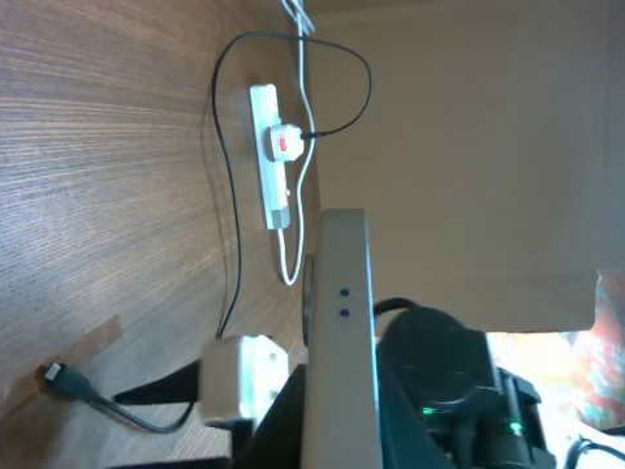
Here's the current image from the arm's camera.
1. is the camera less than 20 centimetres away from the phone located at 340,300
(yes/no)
yes
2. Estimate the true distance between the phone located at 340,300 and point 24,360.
about 213 millimetres
